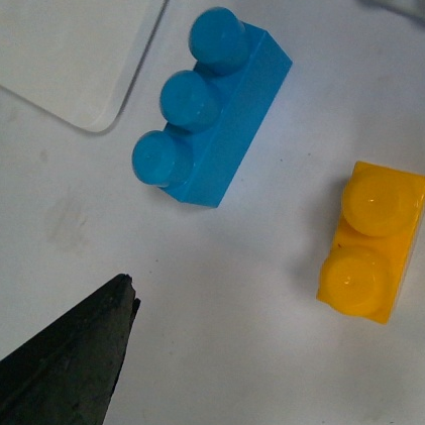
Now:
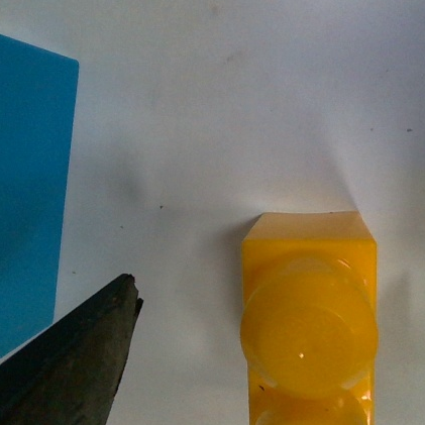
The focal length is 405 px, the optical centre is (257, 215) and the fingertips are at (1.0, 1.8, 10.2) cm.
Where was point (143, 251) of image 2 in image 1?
[288, 178]
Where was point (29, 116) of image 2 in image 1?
[263, 81]
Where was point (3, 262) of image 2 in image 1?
[218, 152]
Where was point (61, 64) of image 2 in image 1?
[285, 60]
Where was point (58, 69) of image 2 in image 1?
[283, 63]
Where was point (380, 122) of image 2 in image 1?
out of view
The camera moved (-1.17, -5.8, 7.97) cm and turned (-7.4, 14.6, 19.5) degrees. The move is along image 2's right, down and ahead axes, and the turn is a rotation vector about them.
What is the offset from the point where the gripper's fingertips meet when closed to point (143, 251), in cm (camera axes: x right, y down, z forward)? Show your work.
Same point in image 1: (288, 178)
Lens distortion: small
Without the rotation = (288, 178) rotated by (7.4, -14.6, -19.5) degrees = (161, 133)
Shift in y = 133 − 251 = -118 px
Pixels from centre = 133 − 215 = -82 px
Depth = (focal length × move down − pixels from centre × move ahead) ÷ shift = (405 × (-5.8) − (-82) × 7.97) ÷ (-118) = (-2349 − (-653.54)) ÷ (-118) = -1695.46 ÷ (-118) = 14.4 cm
Right of the camera = (x − centre x) × depth ÷ focal length = (143 − 257) × 14.4 ÷ 405 = -4.1 cm
Down from the camera = (y − centre y) × depth ÷ focal length = (251 − 215) × 14.4 ÷ 405 = 1.3 cm
From the fingertips = (right, down, depth) − fingertips = (-4.1, 1.3, 14.4) − (1.0, 1.8, 10.2) = (-5.1, -0.5, 4.2) cm
Is that point where the fingertips would close? no
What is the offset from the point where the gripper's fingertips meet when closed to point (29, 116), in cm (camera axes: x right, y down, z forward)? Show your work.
Same point in image 1: (263, 81)
Lens distortion: small
Without the rotation = (263, 81) rotated by (7.4, -14.6, -19.5) degrees = (97, 38)
Shift in y = 38 − 116 = -78 px
Pixels from centre = 38 − 215 = -177 px
Depth = (focal length × move down − pixels from centre × move ahead) ÷ shift = (405 × (-5.8) − (-177) × 7.97) ÷ (-78) = (-2349 − (-1410.69)) ÷ (-78) = -938.31 ÷ (-78) = 12.0 cm
Right of the camera = (x − centre x) × depth ÷ focal length = (29 − 257) × 12.0 ÷ 405 = -6.8 cm
Down from the camera = (y − centre y) × depth ÷ focal length = (116 − 215) × 12.0 ÷ 405 = -2.9 cm
From the fingertips = (right, down, depth) − fingertips = (-6.8, -2.9, 12.0) − (1.0, 1.8, 10.2) = (-7.8, -4.7, 1.8) cm
Is that point where the fingertips would close? no
